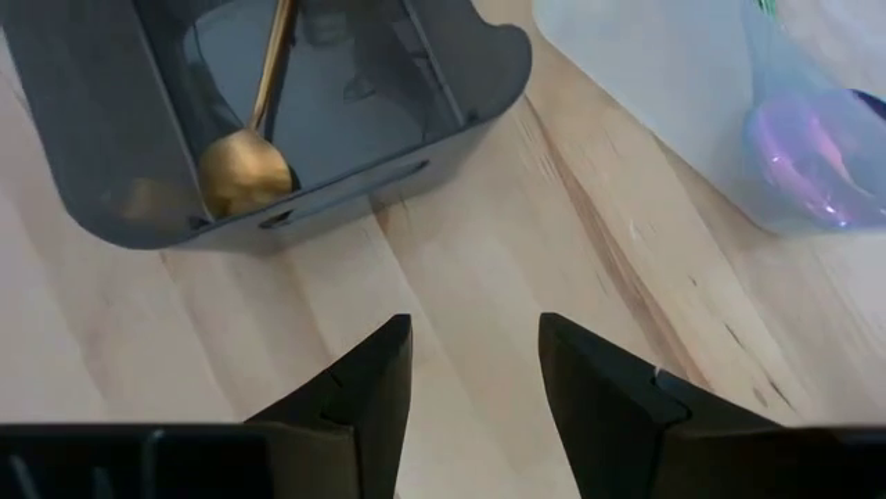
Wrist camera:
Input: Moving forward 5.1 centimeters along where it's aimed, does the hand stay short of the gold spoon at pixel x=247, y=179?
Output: Yes.
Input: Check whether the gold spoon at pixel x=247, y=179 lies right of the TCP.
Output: No.
